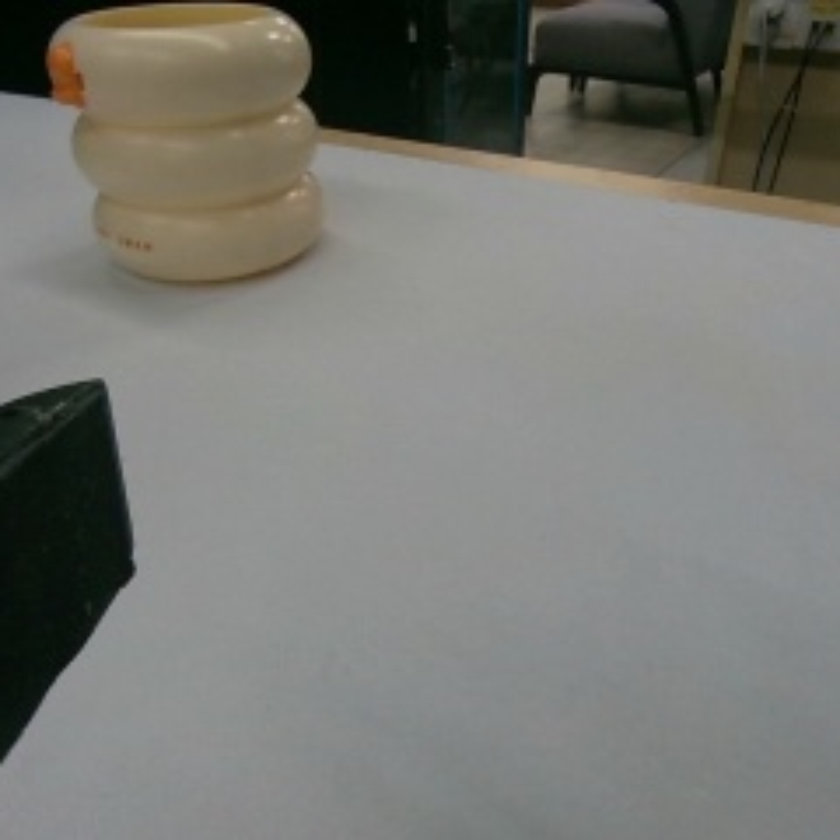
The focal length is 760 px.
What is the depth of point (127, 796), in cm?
14.4
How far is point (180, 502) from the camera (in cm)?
21.3
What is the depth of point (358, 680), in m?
0.164
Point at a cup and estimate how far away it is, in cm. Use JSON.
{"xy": [197, 145], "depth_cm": 29.4}
